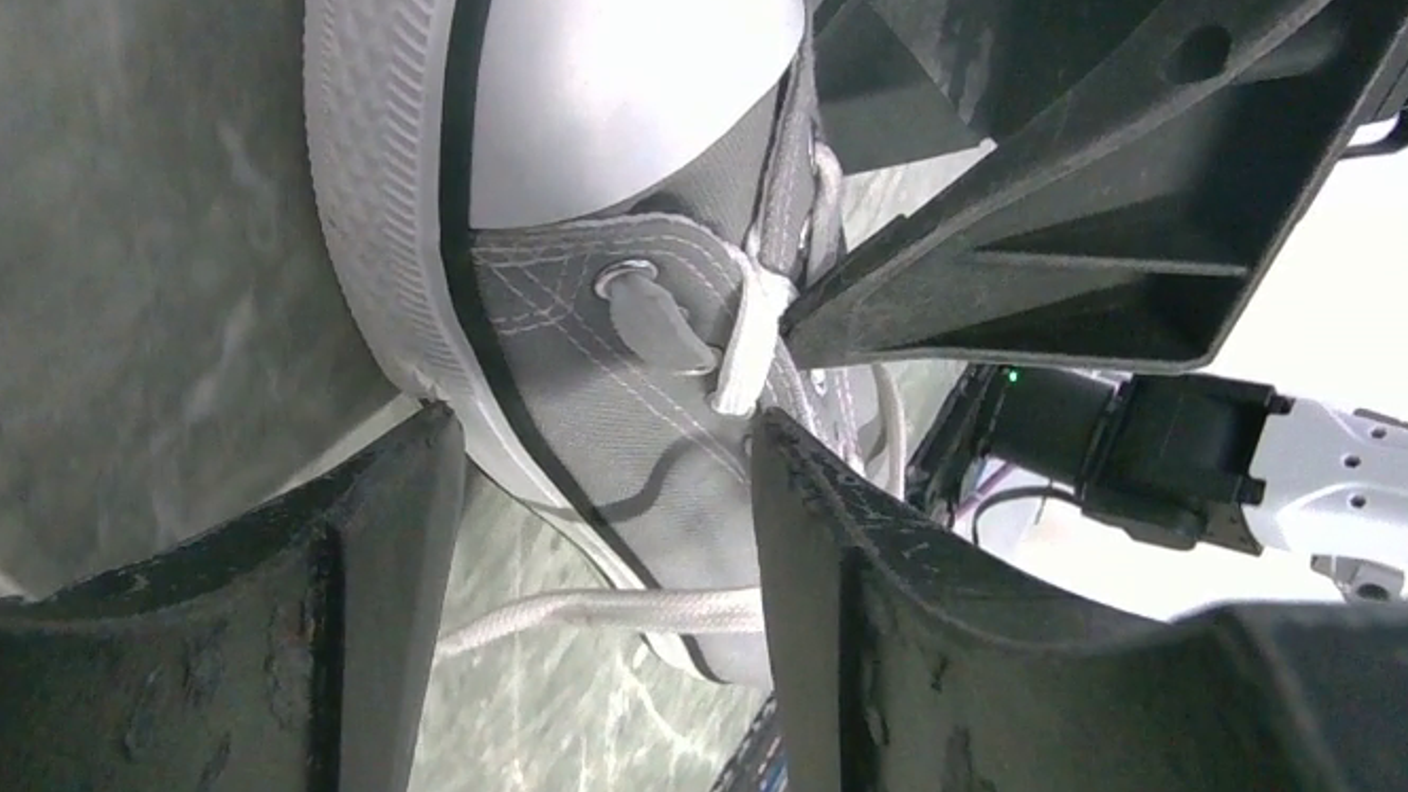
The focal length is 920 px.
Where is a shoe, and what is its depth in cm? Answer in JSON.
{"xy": [579, 178], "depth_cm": 12.2}
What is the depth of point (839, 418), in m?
0.17
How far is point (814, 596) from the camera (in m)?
0.09
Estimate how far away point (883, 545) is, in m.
0.09
